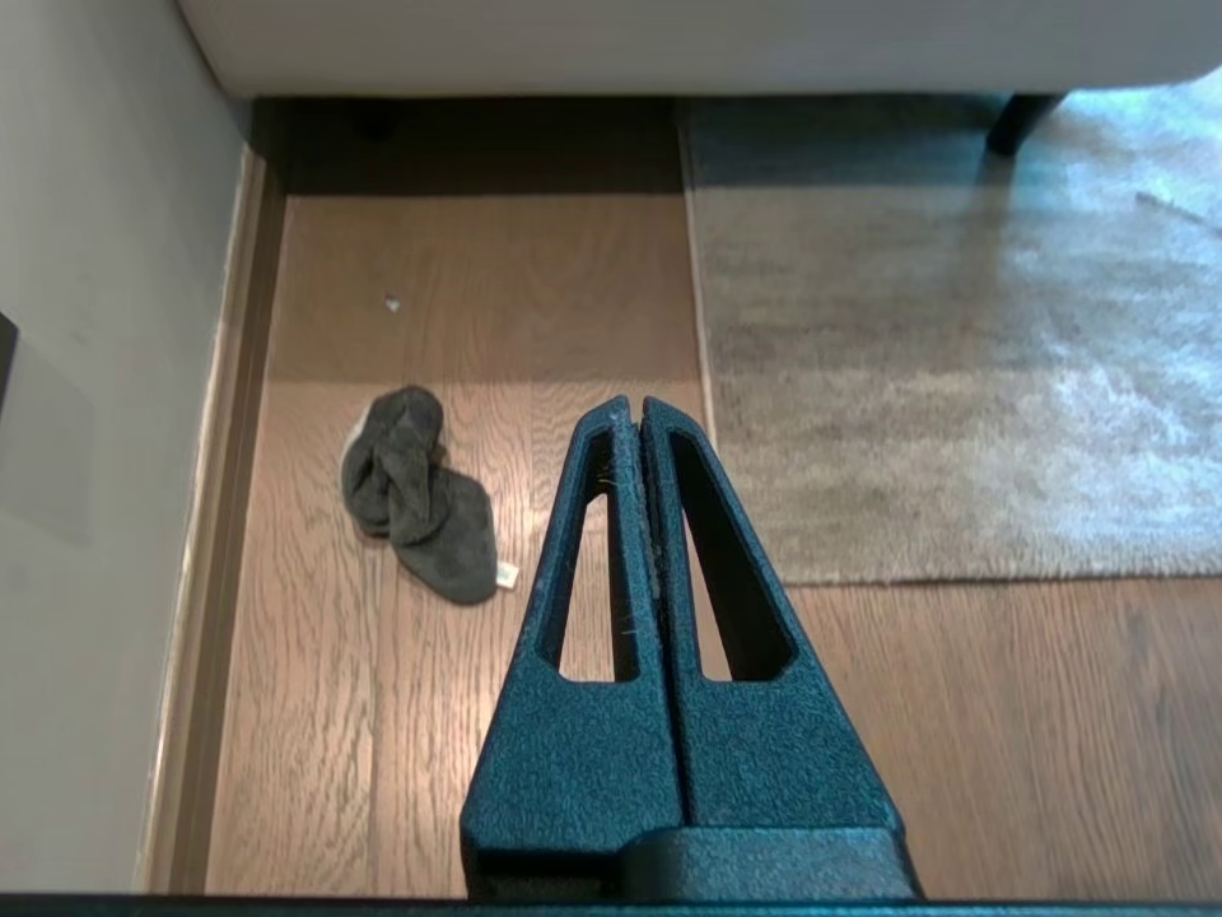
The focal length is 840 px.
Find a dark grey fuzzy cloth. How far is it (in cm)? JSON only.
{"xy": [419, 504], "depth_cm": 64.9}
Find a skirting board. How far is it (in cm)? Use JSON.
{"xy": [204, 628], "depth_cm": 62.7}
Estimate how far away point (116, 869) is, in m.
0.526
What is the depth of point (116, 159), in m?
0.521
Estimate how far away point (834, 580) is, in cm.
69.3
